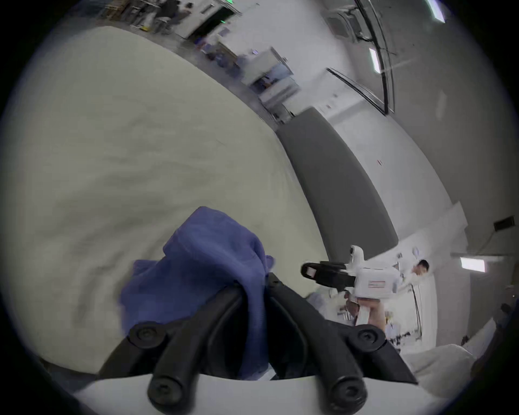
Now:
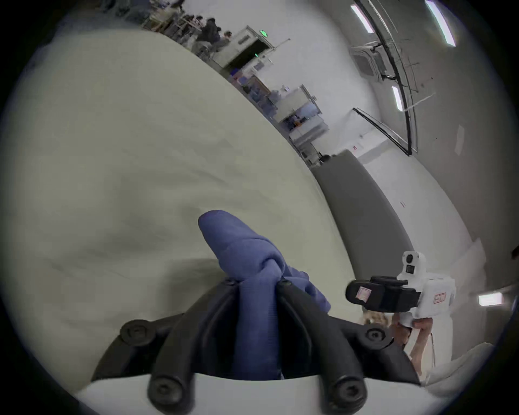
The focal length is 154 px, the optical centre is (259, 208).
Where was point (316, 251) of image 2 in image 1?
[256, 215]
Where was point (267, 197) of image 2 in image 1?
[180, 164]
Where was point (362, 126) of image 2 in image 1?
[337, 86]
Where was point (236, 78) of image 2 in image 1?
[200, 47]
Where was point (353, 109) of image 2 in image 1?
[327, 70]
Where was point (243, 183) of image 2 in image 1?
[147, 156]
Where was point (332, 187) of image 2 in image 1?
[295, 145]
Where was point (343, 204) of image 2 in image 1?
[307, 163]
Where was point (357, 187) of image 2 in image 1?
[321, 144]
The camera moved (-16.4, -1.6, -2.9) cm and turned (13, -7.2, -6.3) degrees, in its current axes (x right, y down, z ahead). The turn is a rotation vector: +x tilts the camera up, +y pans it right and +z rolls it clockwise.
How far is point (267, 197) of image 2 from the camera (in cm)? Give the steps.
Match in image 1: (180, 164)
Lens distortion: too large to triangulate
Depth by eye ≈ 41.5 cm
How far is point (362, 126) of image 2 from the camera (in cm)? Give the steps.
Match in image 1: (337, 86)
Lens distortion: too large to triangulate
Depth by eye ≈ 678.1 cm
